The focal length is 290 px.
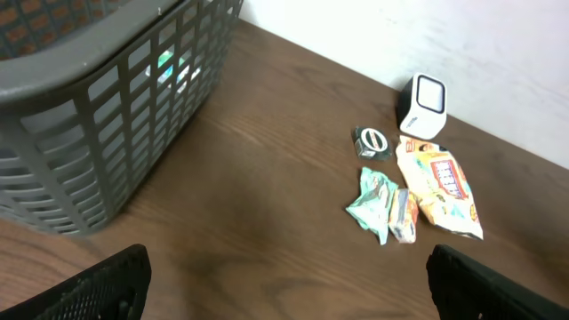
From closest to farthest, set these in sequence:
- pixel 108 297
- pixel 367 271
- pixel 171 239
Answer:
1. pixel 108 297
2. pixel 171 239
3. pixel 367 271

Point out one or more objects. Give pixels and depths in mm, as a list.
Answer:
- grey basket (107, 116): 193 mm

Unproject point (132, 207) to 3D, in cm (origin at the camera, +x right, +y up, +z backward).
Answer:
(-19.8, -6.0, -36.7)

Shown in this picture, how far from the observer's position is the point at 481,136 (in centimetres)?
73.5

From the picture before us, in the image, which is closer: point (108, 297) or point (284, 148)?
point (108, 297)

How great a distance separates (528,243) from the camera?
0.56m

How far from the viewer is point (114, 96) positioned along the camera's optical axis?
0.21 meters

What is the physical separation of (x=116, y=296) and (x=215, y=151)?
1.254ft

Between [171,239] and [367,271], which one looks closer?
[171,239]

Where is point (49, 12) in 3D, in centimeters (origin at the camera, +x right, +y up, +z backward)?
(-33.6, 20.9, -40.4)

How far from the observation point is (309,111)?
580 mm

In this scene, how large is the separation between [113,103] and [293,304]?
0.30m

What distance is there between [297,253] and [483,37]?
0.59 meters

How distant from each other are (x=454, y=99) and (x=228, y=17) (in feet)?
1.97

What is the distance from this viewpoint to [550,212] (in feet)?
2.11

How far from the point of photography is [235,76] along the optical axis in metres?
0.57

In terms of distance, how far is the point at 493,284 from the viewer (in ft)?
0.22

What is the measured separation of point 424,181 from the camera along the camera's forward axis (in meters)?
0.53
